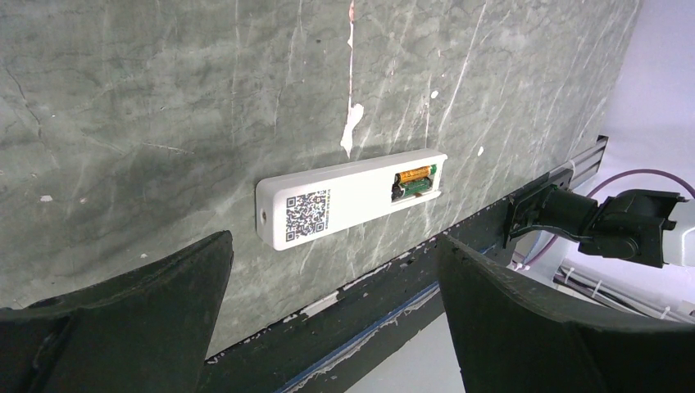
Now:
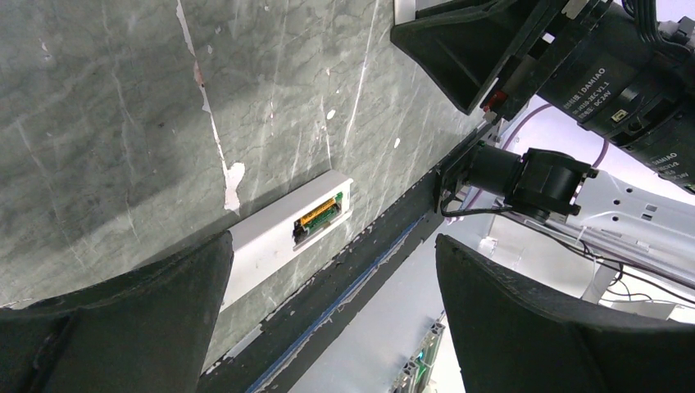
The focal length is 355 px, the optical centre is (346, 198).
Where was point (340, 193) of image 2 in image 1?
[435, 166]
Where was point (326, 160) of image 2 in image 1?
[423, 138]
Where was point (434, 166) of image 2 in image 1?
[508, 195]
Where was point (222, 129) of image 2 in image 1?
[356, 67]
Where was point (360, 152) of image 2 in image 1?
[450, 145]
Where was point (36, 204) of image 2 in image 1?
[224, 68]
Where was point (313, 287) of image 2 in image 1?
[388, 274]
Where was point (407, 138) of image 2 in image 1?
[489, 151]
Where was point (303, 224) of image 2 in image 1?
[401, 183]
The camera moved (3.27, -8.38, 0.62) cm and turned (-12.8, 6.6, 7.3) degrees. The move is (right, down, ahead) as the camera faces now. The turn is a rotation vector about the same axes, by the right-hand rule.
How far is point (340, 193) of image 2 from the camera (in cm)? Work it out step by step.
In image 1: (435, 166)
Lens distortion: small
Without the rotation = (435, 166) rotated by (12.8, -6.6, -7.3) degrees = (386, 76)
Disparity in y = 76 - 193 = -117 px
Pixels from centre = 76 - 198 = -122 px
Depth = (focal length * move down - pixels from centre * move ahead) / disparity = (355 * (-8.38) - (-122) * 0.62) / (-117) = (-2974.9 - (-75.64)) / (-117) = -2899.26 / (-117) = 24.8 cm
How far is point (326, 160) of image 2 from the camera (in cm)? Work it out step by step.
In image 1: (423, 138)
Lens distortion: small
Without the rotation = (423, 138) rotated by (12.8, -6.6, -7.3) degrees = (371, 46)
Disparity in y = 46 - 160 = -114 px
Pixels from centre = 46 - 198 = -152 px
Depth = (focal length * move down - pixels from centre * move ahead) / disparity = (355 * (-8.38) - (-152) * 0.62) / (-114) = (-2974.9 - (-94.24)) / (-114) = -2880.66 / (-114) = 25.3 cm
